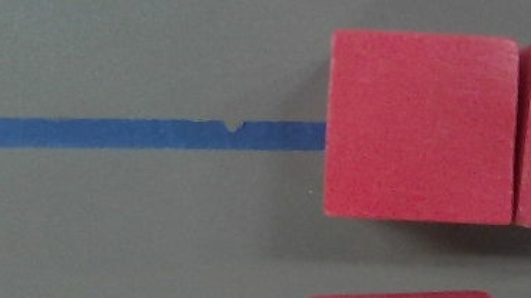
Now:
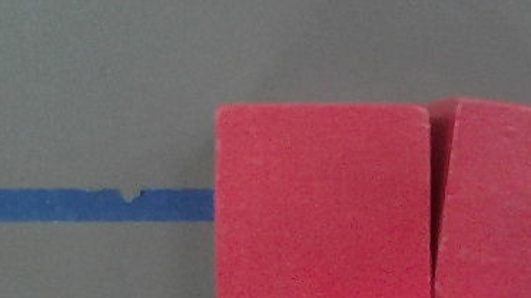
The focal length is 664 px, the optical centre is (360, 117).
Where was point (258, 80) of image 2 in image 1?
[348, 25]
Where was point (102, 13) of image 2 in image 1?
out of view
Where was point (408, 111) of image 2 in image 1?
[500, 43]
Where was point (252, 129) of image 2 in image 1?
[361, 55]
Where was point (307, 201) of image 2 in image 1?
[407, 118]
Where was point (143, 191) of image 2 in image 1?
[246, 122]
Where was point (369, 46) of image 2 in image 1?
out of view
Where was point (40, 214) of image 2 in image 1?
[155, 142]
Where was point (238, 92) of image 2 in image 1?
[330, 35]
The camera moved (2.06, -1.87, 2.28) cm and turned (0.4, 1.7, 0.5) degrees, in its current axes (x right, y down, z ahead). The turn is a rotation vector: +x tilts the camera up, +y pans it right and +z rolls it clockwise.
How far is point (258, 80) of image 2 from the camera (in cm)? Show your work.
In image 1: (348, 25)
Lens distortion: small
Corrected for the turn = (348, 25) rotated by (-0.4, -1.7, -0.5) degrees = (328, 30)
Parallax in x = 328 - 258 = 70 px
Pixels from centre = 328 - 360 = -32 px
Depth = (focal length * move right - pixels from centre * move ahead) / parallax = (664 * 2.06 - (-32) * 2.28) / 70 = (1367.84 - (-72.96)) / 70 = 1440.8 / 70 = 20.6 cm
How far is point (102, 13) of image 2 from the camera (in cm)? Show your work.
In image 1: out of view, so can't triangulate
Depth by eye: about 20.3 cm
